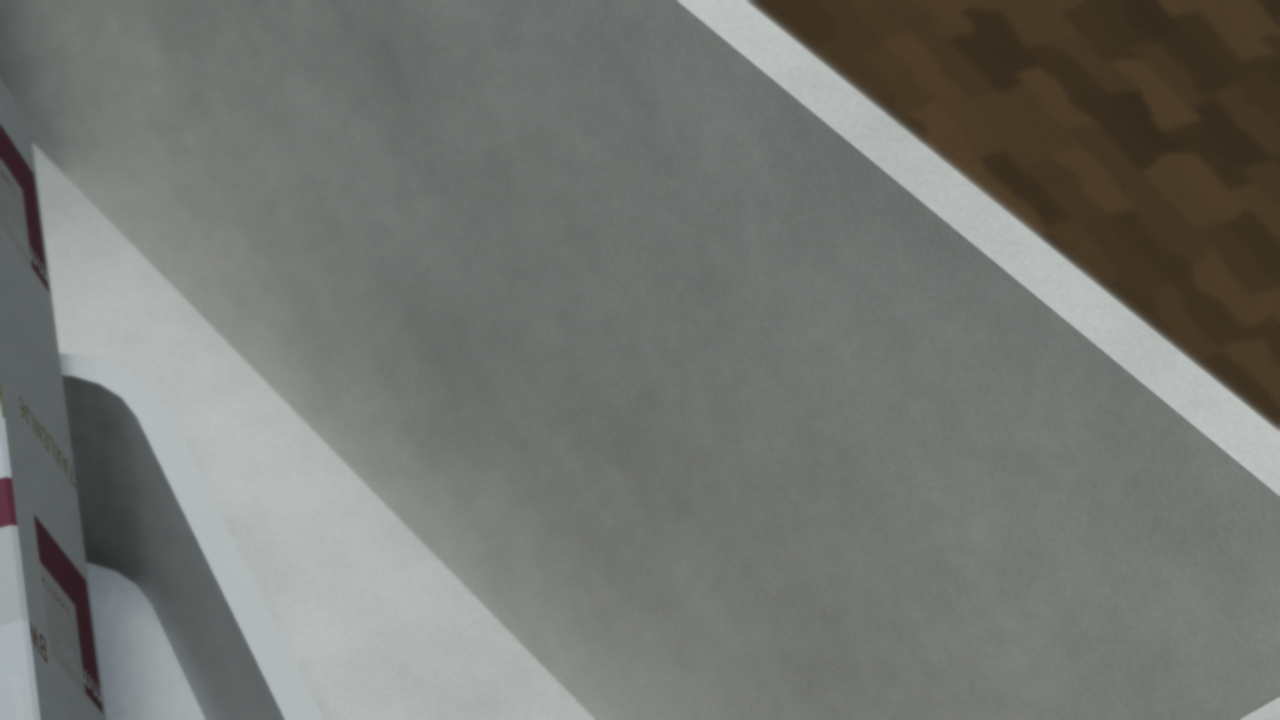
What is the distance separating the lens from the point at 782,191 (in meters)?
0.576

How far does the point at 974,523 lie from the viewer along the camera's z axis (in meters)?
0.567

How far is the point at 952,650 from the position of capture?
586mm

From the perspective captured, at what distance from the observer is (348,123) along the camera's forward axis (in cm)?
68.9

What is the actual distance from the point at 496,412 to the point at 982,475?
0.474ft

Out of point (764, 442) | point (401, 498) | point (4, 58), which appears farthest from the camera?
point (4, 58)

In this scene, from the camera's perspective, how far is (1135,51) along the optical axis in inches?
75.26

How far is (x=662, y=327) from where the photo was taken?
623 mm

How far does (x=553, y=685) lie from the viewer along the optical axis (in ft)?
2.314

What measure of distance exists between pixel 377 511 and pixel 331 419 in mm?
21

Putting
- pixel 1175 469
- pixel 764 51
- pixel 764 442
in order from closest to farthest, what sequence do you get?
pixel 1175 469
pixel 764 51
pixel 764 442

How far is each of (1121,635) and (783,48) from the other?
99 millimetres

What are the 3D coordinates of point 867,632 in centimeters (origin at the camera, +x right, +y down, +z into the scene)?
(3.5, 4.2, 60.6)

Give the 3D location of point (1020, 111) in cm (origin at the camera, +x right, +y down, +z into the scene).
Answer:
(18.1, -11.8, 187.3)

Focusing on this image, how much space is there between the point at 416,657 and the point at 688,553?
0.275ft

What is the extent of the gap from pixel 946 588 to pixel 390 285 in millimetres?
157

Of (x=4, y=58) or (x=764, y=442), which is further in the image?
(x=4, y=58)

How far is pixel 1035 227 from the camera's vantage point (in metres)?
1.808

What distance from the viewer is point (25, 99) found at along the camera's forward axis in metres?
0.813

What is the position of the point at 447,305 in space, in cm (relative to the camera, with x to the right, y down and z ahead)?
(-3.4, -0.9, 68.4)

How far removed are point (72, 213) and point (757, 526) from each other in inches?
9.11

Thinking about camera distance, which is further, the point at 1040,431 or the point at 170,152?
the point at 170,152

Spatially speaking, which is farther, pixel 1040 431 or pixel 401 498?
pixel 401 498
